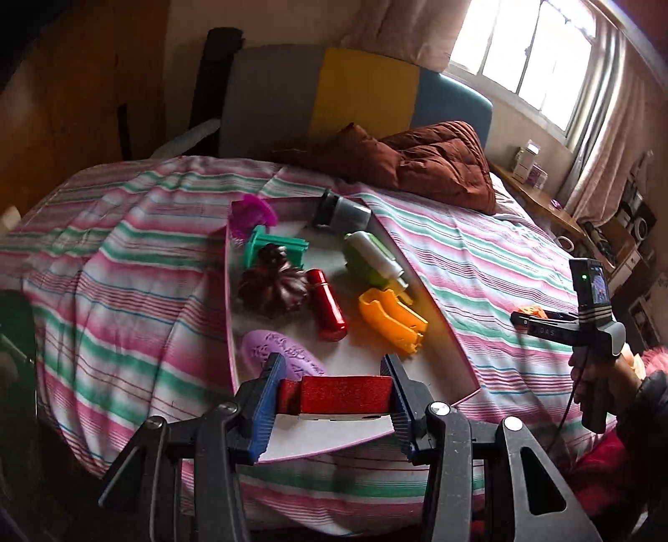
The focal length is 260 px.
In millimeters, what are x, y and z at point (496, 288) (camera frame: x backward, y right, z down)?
(-344, 257, -4)

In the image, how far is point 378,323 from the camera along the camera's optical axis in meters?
0.227

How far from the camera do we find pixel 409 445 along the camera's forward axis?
2.63 inches

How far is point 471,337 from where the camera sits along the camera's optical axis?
260 millimetres

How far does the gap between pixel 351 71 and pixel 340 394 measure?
3.490 ft

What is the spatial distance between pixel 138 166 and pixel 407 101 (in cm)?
93.7

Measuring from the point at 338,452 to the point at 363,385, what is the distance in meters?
0.109

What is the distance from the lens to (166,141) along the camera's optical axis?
1.041 metres

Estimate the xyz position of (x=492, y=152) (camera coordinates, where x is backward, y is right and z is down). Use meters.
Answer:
(-1.090, 0.915, -0.792)

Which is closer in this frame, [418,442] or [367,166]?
[418,442]

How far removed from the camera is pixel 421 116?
795 mm

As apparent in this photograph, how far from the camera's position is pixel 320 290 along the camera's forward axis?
0.233 meters

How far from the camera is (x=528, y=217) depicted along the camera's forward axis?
66.9 centimetres

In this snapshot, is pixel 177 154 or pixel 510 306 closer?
pixel 510 306

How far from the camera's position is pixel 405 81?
71.5 centimetres

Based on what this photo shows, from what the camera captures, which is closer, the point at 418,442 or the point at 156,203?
the point at 418,442

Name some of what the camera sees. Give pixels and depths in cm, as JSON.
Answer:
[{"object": "red cylinder", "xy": [328, 304], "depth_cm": 22.4}, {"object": "red glittery block", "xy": [339, 394], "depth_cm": 9.2}, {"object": "grey cylinder", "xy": [341, 213], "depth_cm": 30.3}, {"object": "shallow pink-edged tray", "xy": [421, 288], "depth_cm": 25.4}, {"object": "bed", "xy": [125, 284], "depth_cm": 22.6}, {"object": "dark ribbed ornament", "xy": [274, 286], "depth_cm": 20.7}]

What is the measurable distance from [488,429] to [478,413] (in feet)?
0.547
